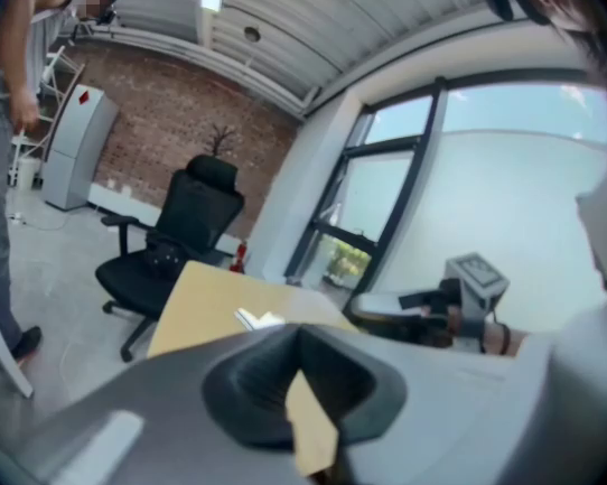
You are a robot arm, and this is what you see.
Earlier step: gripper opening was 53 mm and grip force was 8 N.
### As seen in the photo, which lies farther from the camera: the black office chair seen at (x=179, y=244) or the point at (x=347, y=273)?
The point at (x=347, y=273)

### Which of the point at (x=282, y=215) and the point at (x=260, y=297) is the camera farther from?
The point at (x=282, y=215)

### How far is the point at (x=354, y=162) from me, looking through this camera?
167 cm

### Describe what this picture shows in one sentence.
A tilted wide-angle view of a room with a black office chair, a light wooden tabletop, a brick wall, large windows and people partly visible at the edges.

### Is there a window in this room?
Yes, there is a large window with dark frames.

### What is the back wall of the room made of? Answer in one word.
Brick

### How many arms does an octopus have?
Eight arms

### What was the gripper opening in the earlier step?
The gripper opening was 53 mm.

